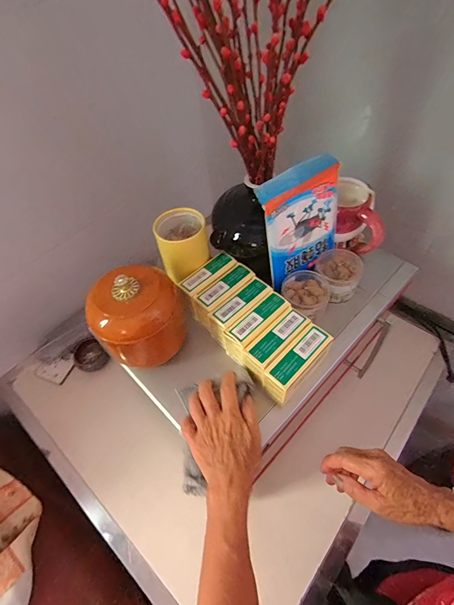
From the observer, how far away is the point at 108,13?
1.619 feet

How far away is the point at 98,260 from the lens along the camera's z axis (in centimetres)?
74.7

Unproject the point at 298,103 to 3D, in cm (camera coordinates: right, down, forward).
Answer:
(18.2, -50.5, 80.7)

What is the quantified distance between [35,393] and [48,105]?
64.2 cm

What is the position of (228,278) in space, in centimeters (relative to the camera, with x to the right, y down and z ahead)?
(0.2, -3.9, 51.7)

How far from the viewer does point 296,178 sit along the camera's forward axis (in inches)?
17.61

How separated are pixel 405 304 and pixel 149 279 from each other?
28.60 inches

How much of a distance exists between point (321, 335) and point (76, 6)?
61.3 cm

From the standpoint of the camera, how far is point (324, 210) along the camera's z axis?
1.646ft

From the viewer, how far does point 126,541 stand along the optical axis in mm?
612

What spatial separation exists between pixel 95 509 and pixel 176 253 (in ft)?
1.796

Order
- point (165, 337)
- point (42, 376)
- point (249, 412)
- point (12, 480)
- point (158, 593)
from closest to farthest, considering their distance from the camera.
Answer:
point (249, 412)
point (165, 337)
point (158, 593)
point (12, 480)
point (42, 376)

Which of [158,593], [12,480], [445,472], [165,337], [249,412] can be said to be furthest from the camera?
[445,472]

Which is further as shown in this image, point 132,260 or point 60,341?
point 60,341

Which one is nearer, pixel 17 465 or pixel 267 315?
pixel 267 315

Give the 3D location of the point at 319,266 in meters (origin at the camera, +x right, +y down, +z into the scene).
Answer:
(0.159, -0.062, 0.544)

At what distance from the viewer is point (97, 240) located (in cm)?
71.6

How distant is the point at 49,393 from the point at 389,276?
0.842 metres

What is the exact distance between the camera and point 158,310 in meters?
0.438

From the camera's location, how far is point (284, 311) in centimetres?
47.0

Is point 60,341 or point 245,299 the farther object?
point 60,341

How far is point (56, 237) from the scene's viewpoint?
709 millimetres

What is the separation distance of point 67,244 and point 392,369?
35.20 inches
